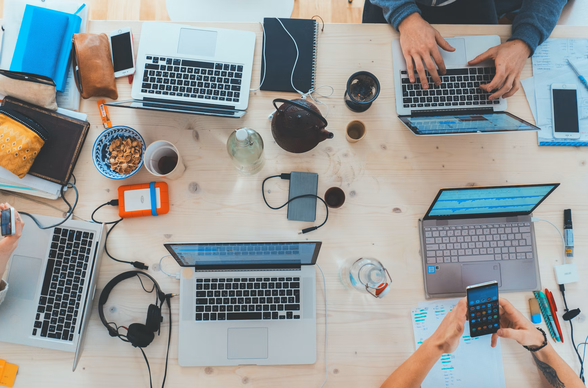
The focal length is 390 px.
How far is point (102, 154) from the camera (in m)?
1.018
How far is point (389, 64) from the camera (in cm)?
112.2
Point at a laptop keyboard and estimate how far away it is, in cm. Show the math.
Pixel: (63, 284)
Edges: (52, 337), (74, 230)
Size in the image = sqrt((74 - 52)^2 + (337 - 230)^2) = 109 px
Actual size: about 27.7 cm
Distance = focal length * actual size / size in the image = 390 * 27.7 / 109 = 99.1 cm
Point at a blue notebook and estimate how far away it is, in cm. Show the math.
Pixel: (46, 43)
Edges: (40, 74), (51, 9)
Size in the image = sqrt((51 - 40)^2 + (74 - 9)^2) = 66 px
Actual size: about 18.0 cm
Distance = focal length * actual size / size in the image = 390 * 18.0 / 66 = 106.4 cm
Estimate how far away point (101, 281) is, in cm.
103.2
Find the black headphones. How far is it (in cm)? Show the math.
Pixel: (135, 329)
Edges: (118, 275), (147, 345)
Size in the image = sqrt((147 - 118)^2 + (345 - 275)^2) = 76 px
Actual size: about 19.2 cm
Distance = focal length * actual size / size in the image = 390 * 19.2 / 76 = 98.5 cm
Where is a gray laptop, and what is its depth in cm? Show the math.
Pixel: (247, 302)
Edges: (180, 304), (315, 301)
Size in the image = sqrt((315 - 180)^2 + (304 - 301)^2) = 135 px
Actual size: about 35.2 cm
Distance = focal length * actual size / size in the image = 390 * 35.2 / 135 = 101.7 cm
